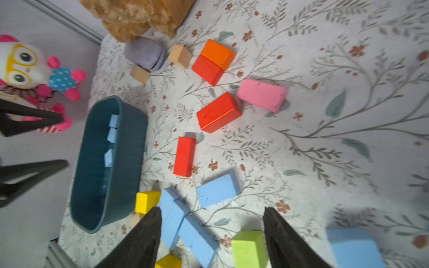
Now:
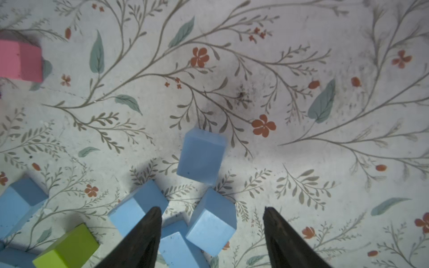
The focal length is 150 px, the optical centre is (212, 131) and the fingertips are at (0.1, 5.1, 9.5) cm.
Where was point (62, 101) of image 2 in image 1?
[287, 129]
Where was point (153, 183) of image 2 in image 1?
[365, 233]
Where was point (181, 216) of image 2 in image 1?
out of view
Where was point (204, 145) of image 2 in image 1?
out of view
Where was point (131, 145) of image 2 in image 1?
[346, 185]
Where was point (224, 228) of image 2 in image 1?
out of view
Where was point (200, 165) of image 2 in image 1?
out of view
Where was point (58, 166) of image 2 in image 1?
[261, 174]
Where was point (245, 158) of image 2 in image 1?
out of view
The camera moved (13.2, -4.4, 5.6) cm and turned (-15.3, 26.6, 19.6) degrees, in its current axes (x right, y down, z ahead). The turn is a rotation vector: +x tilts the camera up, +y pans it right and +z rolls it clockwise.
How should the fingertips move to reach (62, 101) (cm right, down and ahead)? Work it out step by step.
Match in image 1: (287, 129)
Lens distortion: small
With the camera's turn undone = (287, 129) rotated by (15.3, -26.6, -19.6) degrees = (203, 78)
Parallax in x = 203 - 62 = 141 px
Pixels from centre = 203 - 212 = -9 px
Depth = (focal length · move right - pixels from centre · move ahead) / parallax = (150 · 13.2 - (-9) · 5.6) / 141 = (1980 - (-50.4)) / 141 = 2030.4 / 141 = 14.4 cm
Right of the camera ≈ -14.4 cm
Down from the camera ≈ -2.6 cm
From the fingertips = (right, down, depth) - fingertips = (-14.4, -2.6, 14.4) - (0.1, 5.1, 9.5) = (-14.5, -7.7, 4.9) cm
Between the fingers? no
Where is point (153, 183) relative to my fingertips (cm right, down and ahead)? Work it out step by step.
Match in image 1: (365, 233)
Lens distortion: small
With the camera's turn undone = (365, 233) rotated by (15.3, -26.6, -19.6) degrees = (268, 137)
Parallax in x = 268 - 153 = 115 px
Pixels from centre = 268 - 212 = 56 px
Depth = (focal length · move right - pixels from centre · move ahead) / parallax = (150 · 13.2 - 56 · 5.6) / 115 = (1980 - 313.6) / 115 = 1666.4 / 115 = 14.5 cm
Right of the camera ≈ -5.7 cm
Down from the camera ≈ 4.7 cm
From the fingertips = (right, down, depth) - fingertips = (-5.7, 4.7, 14.5) - (0.1, 5.1, 9.5) = (-5.8, -0.4, 5.0) cm
Between the fingers? no
